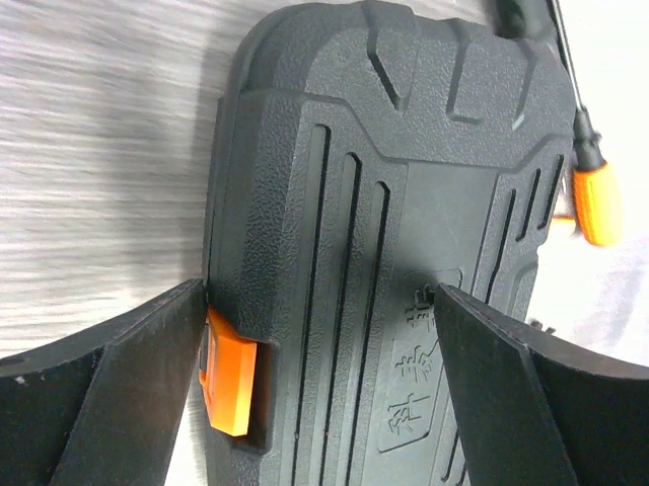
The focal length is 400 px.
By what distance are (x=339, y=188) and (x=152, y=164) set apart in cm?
7.9

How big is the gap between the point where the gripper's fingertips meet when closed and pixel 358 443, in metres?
0.063

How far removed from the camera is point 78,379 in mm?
71

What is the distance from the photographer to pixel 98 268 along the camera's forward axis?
155 mm

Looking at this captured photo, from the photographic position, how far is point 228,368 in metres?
0.124

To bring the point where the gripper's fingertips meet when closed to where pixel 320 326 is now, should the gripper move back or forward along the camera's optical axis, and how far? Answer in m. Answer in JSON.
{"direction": "back", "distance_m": 0.019}

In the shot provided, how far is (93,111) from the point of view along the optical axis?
0.139 meters

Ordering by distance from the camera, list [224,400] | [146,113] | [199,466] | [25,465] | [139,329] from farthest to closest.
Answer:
[199,466], [146,113], [224,400], [139,329], [25,465]

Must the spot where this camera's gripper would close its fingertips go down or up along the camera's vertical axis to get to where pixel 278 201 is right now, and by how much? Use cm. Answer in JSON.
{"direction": "up", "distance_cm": 2.9}

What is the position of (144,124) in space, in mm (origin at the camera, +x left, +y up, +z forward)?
(67, 45, 147)

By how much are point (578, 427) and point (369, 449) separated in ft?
0.364

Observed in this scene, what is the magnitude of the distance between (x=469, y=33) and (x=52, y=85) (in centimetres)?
13.9

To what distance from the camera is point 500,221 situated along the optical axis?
0.159 m

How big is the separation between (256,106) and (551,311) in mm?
302

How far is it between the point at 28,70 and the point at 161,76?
0.040 m

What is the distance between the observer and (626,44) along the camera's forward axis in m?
0.261

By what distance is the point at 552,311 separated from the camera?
317 mm

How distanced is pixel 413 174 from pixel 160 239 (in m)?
0.103

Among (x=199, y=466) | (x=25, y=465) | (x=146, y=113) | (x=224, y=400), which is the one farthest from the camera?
(x=199, y=466)

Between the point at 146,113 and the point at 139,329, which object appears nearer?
the point at 139,329

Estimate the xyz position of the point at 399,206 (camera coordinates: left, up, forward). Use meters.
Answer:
(-0.025, 0.013, 0.132)

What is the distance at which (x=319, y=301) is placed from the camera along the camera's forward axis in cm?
12.7

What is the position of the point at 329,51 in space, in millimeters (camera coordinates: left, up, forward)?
(-1, 53, 108)

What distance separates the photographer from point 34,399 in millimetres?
61

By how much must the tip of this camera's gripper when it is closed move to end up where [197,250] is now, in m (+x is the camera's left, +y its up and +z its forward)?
(0.052, 0.014, 0.021)

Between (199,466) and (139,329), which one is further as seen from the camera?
(199,466)

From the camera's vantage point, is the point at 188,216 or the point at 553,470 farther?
the point at 188,216
